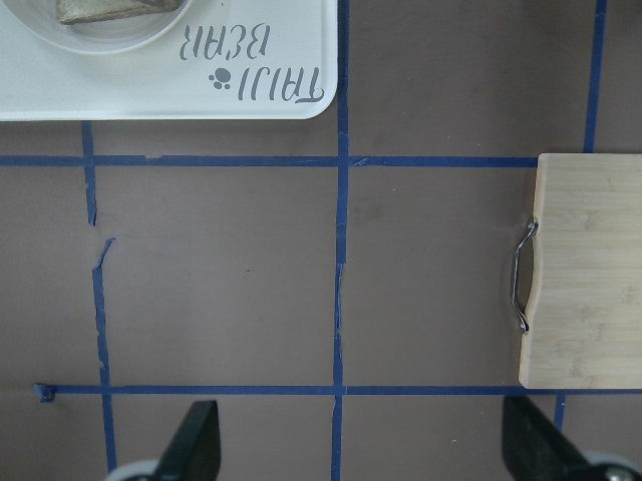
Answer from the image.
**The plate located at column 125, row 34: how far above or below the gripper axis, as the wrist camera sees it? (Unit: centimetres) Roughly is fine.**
Up by 22 cm

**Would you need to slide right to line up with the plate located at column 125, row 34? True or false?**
False

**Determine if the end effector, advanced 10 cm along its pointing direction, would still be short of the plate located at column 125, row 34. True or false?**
True

